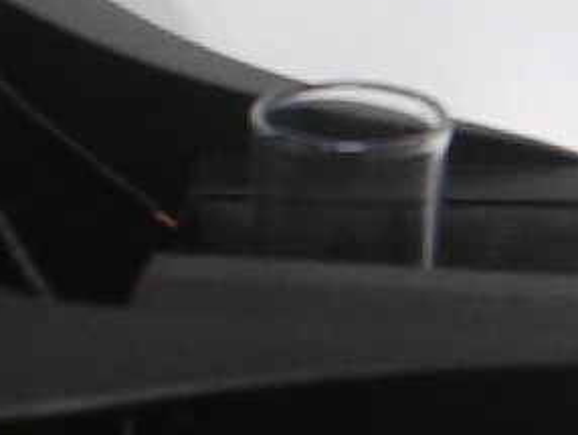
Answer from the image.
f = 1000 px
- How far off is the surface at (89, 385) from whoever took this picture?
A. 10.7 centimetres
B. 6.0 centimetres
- B
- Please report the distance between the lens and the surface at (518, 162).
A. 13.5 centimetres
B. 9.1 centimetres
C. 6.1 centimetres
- A
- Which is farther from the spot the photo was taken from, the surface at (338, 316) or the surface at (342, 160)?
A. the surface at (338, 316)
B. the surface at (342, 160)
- B
